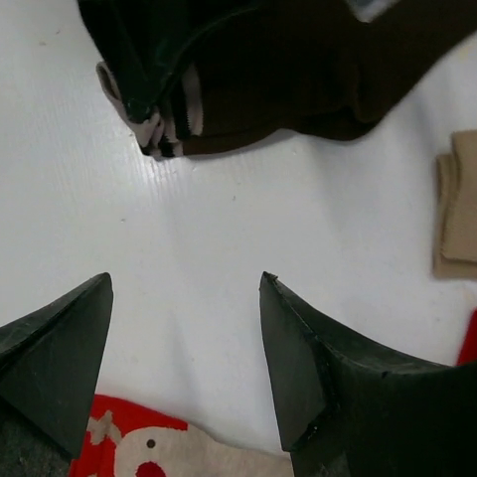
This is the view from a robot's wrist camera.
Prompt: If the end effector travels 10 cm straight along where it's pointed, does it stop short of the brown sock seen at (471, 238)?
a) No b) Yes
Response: a) No

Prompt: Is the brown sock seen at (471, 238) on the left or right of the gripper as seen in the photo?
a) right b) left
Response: a) right

